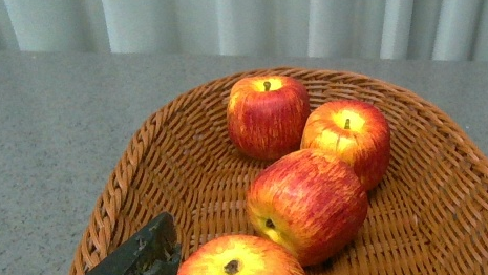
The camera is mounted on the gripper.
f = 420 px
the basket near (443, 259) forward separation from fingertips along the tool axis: 11.1 centimeters
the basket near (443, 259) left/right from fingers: 7.9 centimeters to the right
